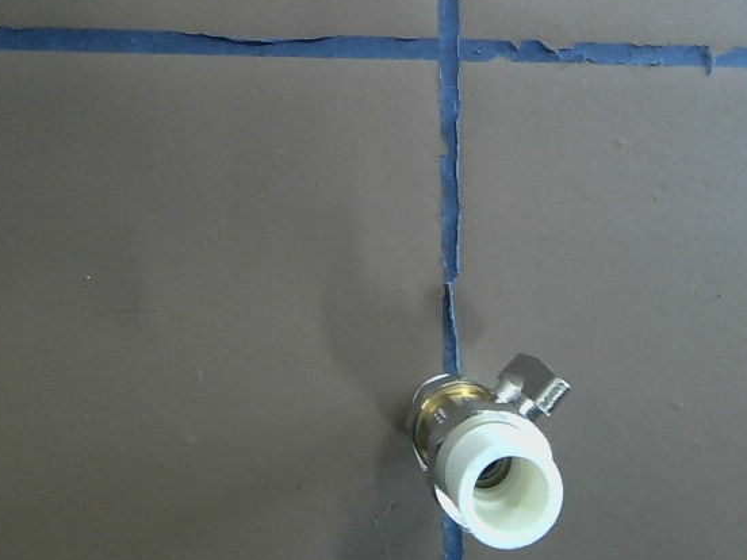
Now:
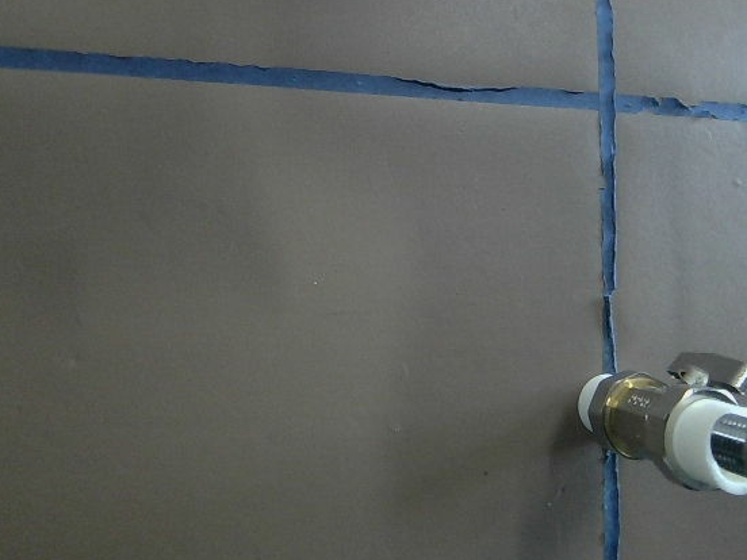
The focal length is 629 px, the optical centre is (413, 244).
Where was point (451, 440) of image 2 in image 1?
[256, 451]
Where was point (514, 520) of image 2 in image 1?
[334, 539]
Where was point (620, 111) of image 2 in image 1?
[466, 60]
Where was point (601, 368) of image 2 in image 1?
[441, 367]
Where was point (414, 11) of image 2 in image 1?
out of view
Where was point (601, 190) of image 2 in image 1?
[441, 157]
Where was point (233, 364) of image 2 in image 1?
out of view
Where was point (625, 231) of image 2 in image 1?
[472, 206]
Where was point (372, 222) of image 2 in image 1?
[155, 205]
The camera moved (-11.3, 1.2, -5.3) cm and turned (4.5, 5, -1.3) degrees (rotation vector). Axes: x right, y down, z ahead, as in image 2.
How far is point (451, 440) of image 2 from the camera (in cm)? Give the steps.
In image 1: (256, 451)
Lens distortion: small
With the camera's turn undone = (256, 451) rotated by (-4.5, -5, 1.3) degrees = (185, 509)
Parallax in x = 185 - 451 = -266 px
Pixels from centre = 185 - 413 = -228 px
Depth = (focal length * move right - pixels from centre * move ahead) / parallax = (629 * (-11.3) - (-228) * (-5.3)) / (-266) = (-7107.7 - 1208.4) / (-266) = -8316.1 / (-266) = 31.3 cm
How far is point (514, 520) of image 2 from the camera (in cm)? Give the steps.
In image 1: (334, 539)
Lens distortion: small
With the camera's turn undone = (334, 539) rotated by (-4.5, -5, 1.3) degrees = (265, 604)
Parallax in x = 265 - 514 = -249 px
Pixels from centre = 265 - 413 = -148 px
Depth = (focal length * move right - pixels from centre * move ahead) / parallax = (629 * (-11.3) - (-148) * (-5.3)) / (-249) = (-7107.7 - 784.4) / (-249) = -7892.1 / (-249) = 31.7 cm
